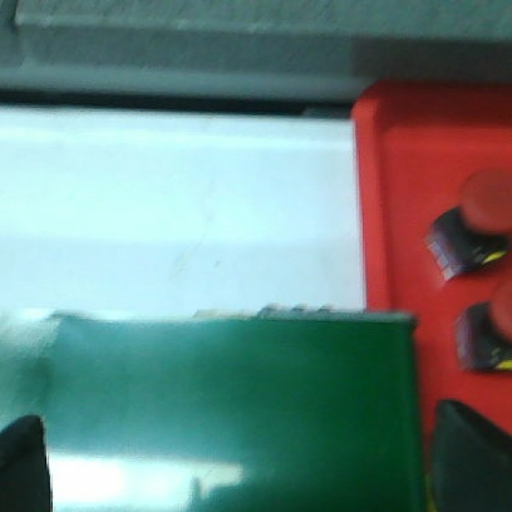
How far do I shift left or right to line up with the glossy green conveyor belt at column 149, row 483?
Left: 0.042 m.
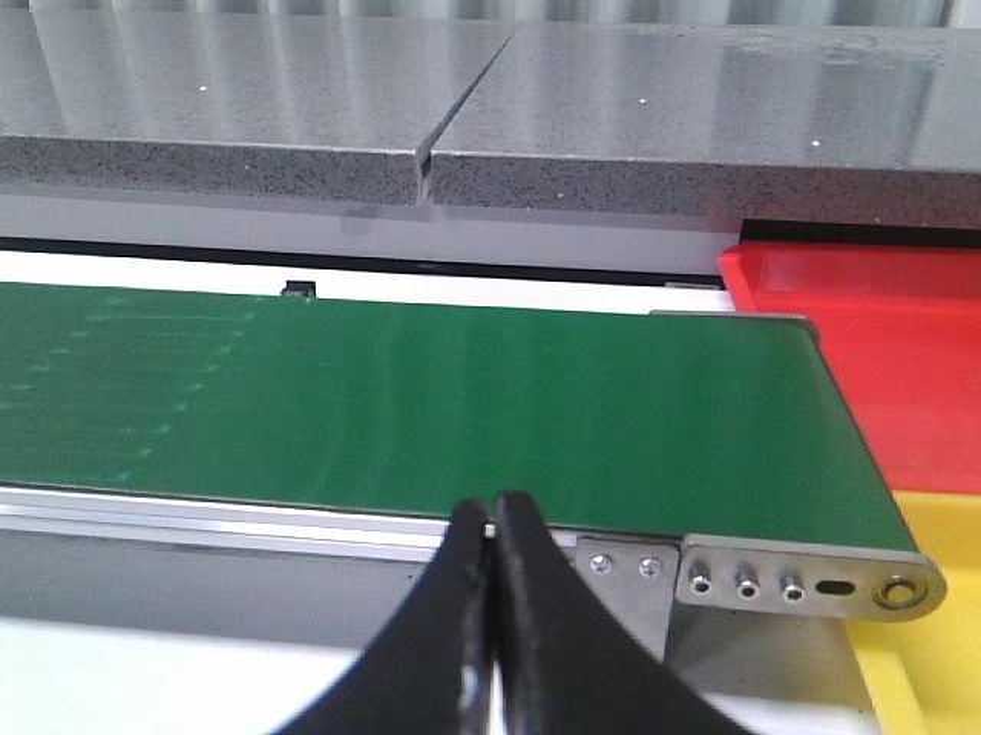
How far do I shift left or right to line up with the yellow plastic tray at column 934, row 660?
Right: 0.167 m.
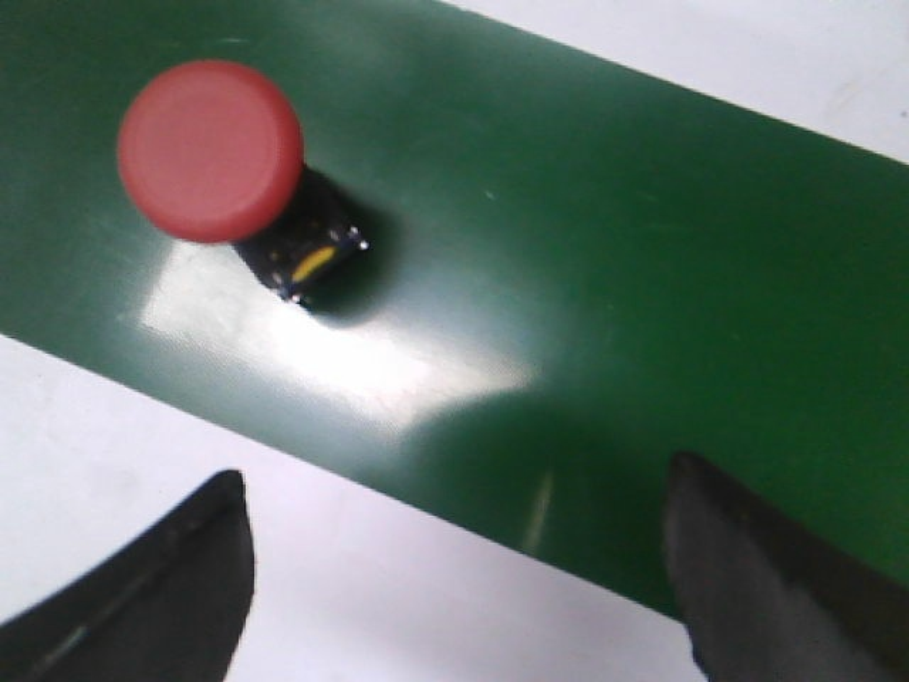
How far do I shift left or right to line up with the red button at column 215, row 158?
Left: 0.049 m.
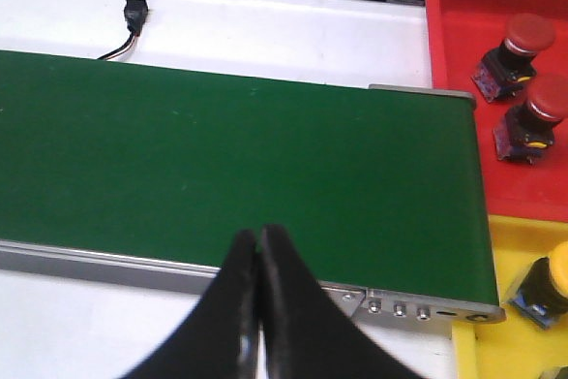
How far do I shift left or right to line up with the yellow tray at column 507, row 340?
Right: 0.168 m.
